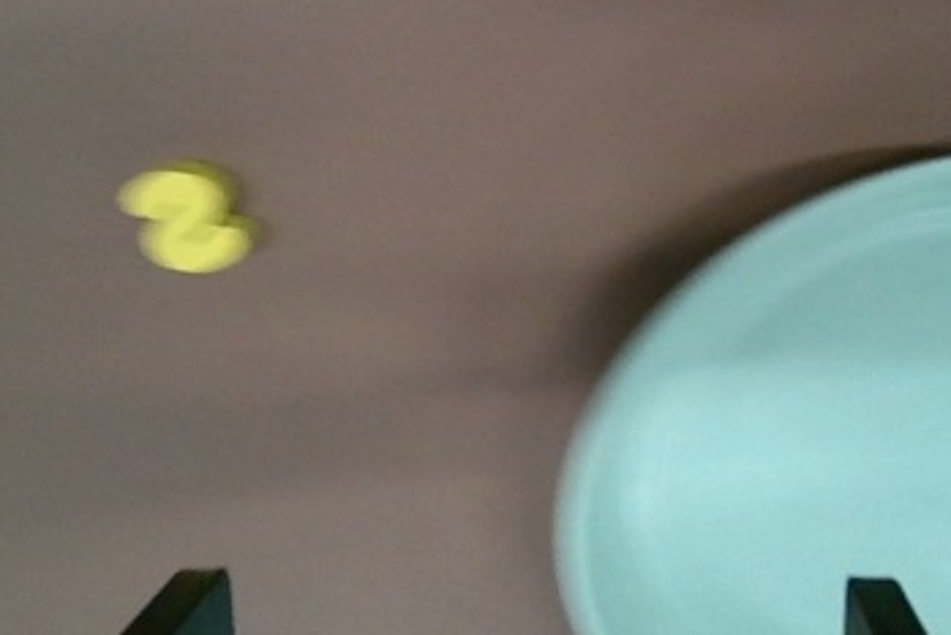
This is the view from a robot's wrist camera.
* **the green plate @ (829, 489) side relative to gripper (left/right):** right
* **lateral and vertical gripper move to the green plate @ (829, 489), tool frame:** right: 68 millimeters, then down: 25 millimeters
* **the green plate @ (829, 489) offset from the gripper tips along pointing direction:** 110 millimeters
